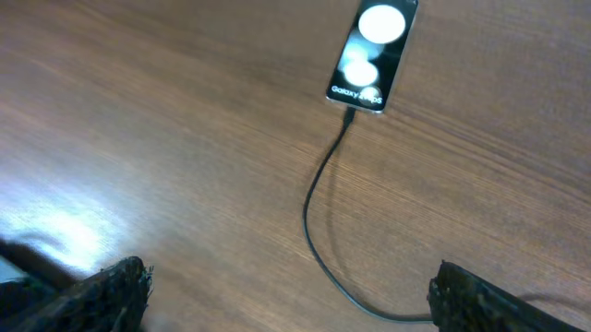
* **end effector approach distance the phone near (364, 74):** 306mm.
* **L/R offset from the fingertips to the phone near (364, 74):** 85mm to the right.
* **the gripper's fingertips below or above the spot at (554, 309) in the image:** Above.
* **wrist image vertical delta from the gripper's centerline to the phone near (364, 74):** 21mm up.
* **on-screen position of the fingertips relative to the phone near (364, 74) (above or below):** Below.
